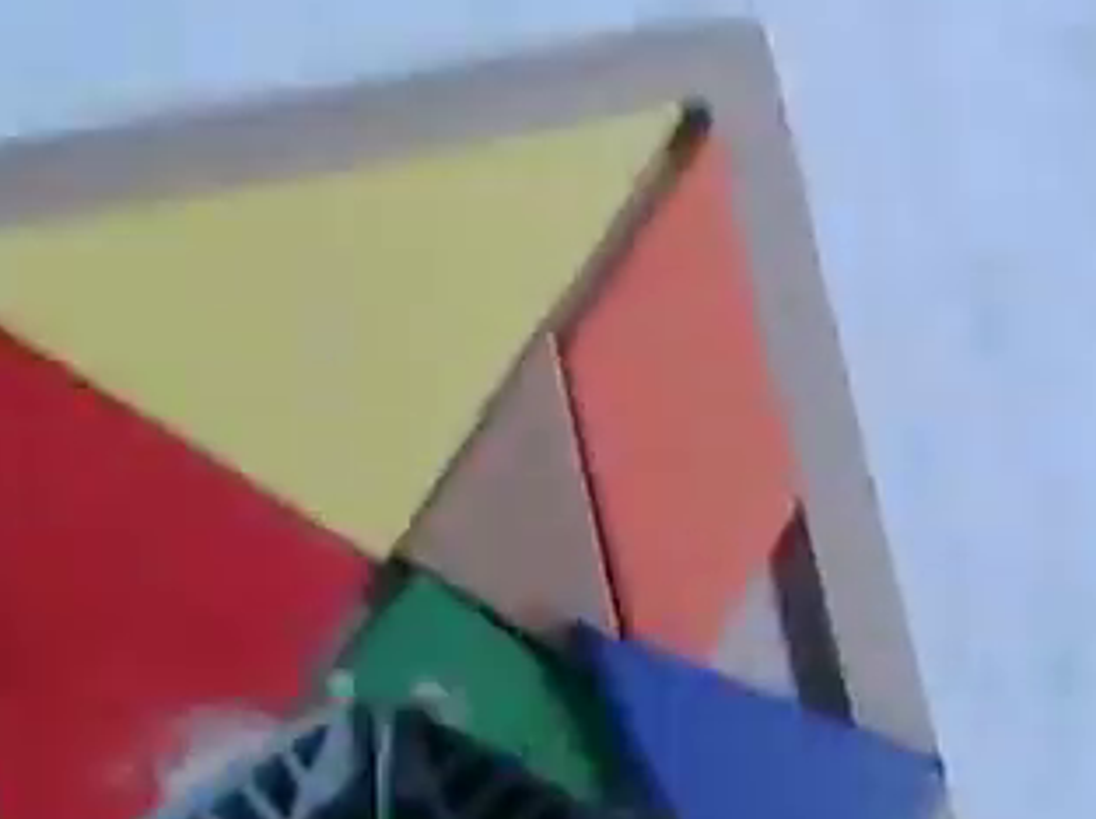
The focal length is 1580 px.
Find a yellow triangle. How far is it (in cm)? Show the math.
Position in the image: (320, 330)
Edges: (285, 182), (348, 537)
Size in the image = √((348 - 285)² + (537 - 182)²) = 361 px
Physical size ≈ 4.4 cm
Distance = focal length · physical size / size in the image = 1580 · 4.4 / 361 = 19.3 cm
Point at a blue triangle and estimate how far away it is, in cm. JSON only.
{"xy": [803, 813], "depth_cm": 18.5}
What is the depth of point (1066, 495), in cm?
20.9
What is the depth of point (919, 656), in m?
0.205
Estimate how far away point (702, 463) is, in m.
0.193
